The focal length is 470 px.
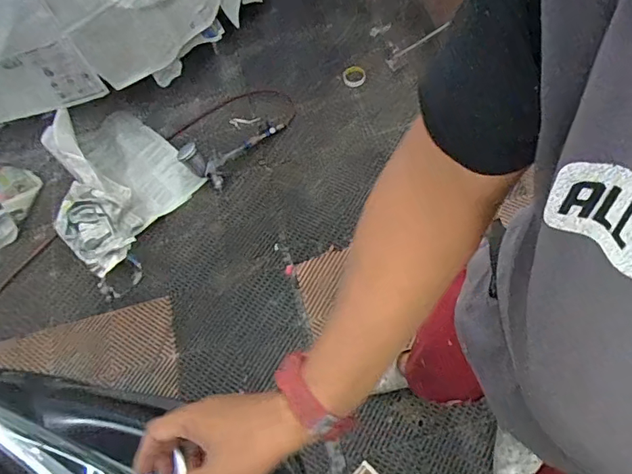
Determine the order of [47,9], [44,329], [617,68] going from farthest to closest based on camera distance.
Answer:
[44,329] → [47,9] → [617,68]

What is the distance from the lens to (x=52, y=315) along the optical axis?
1.566 m

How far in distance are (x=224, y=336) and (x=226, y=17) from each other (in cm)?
114.8

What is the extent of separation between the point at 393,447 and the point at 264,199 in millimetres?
874

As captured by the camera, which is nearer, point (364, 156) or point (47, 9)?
point (47, 9)

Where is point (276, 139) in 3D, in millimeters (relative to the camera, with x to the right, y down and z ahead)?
(-143, -350, 1701)

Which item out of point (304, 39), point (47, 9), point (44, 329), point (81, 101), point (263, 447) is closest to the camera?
point (263, 447)

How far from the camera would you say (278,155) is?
168.4cm

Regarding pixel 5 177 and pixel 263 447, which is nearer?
pixel 263 447

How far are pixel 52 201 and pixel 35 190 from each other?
0.067m

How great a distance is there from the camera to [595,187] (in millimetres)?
245

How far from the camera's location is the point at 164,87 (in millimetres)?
1755

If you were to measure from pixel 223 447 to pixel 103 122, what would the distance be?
5.499 feet

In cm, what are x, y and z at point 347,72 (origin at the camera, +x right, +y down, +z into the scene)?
(12.0, -62.6, 179.4)

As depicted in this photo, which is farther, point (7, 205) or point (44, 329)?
point (7, 205)

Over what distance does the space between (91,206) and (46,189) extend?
0.299 meters

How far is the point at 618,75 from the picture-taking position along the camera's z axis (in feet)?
0.655

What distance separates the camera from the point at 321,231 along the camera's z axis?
1584mm

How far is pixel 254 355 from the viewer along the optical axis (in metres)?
1.431

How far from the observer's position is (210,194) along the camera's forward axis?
166.5 cm

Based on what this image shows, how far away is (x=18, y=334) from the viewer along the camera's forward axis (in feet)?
5.140

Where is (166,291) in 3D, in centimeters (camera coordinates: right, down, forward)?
(-48.9, 17.9, 154.7)

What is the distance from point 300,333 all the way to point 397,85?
98.0 cm
